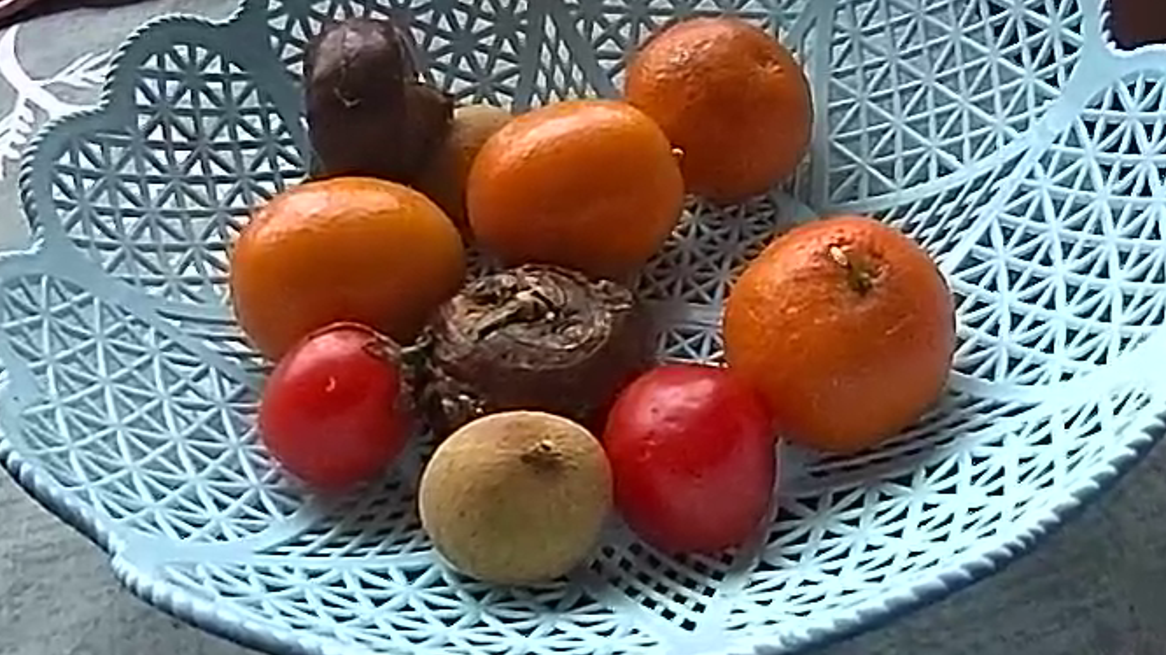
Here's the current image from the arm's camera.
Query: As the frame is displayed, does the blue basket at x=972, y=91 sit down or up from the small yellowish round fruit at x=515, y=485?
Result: up
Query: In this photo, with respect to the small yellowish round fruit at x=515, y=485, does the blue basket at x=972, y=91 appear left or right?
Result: right
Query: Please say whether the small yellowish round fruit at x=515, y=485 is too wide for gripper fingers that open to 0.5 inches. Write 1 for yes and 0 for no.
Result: 1
